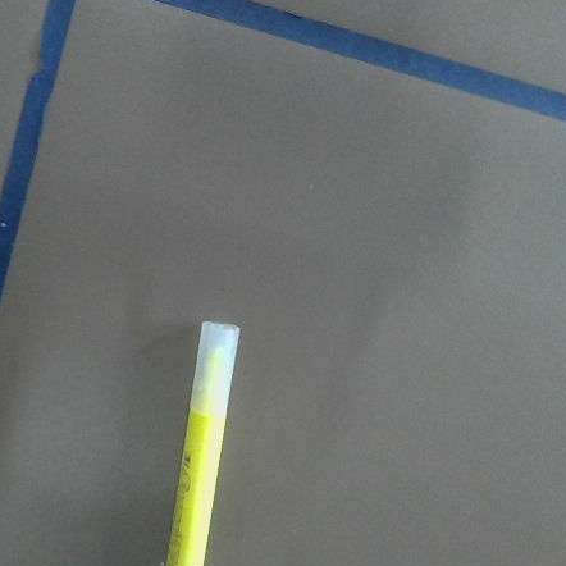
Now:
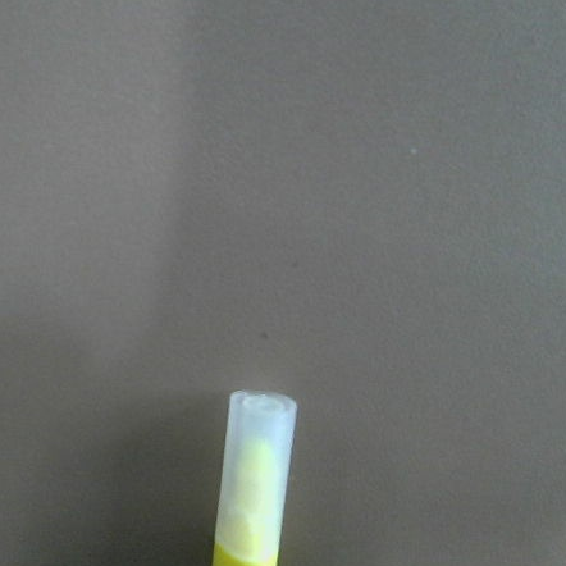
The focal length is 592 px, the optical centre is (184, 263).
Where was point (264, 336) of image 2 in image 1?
[223, 289]
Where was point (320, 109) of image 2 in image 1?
[259, 160]
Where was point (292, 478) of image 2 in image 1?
[236, 374]
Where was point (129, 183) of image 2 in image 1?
[148, 197]
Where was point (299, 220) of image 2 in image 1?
[245, 223]
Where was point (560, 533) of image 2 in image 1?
[390, 412]
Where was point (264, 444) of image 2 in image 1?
[220, 349]
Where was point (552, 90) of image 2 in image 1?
[389, 155]
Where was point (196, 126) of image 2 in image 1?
[188, 166]
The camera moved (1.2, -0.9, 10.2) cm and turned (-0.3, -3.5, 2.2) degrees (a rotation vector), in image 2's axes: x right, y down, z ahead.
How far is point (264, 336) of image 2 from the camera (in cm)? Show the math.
Same point in image 1: (223, 289)
Lens distortion: small
With the camera's turn undone = (223, 289) rotated by (0.3, 3.5, -2.2) degrees = (260, 284)
Disparity in y = 284 - 336 = -52 px
Pixels from centre = 284 - 263 = 21 px
Depth = (focal length * move down - pixels from centre * move ahead) / disparity = (592 * (-0.9) - 21 * 10.2) / (-52) = (-532.8 - 214.2) / (-52) = -747 / (-52) = 14.4 cm
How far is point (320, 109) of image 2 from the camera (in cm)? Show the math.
Same point in image 1: (259, 160)
Lens distortion: small
With the camera's turn undone = (259, 160) rotated by (0.3, 3.5, -2.2) degrees = (292, 152)
Disparity in y = 152 - 109 = 43 px
Pixels from centre = 152 - 263 = -111 px
Depth = (focal length * move down - pixels from centre * move ahead) / disparity = (592 * (-0.9) - (-111) * 10.2) / 43 = (-532.8 - (-1132.2)) / 43 = 599.4 / 43 = 13.9 cm
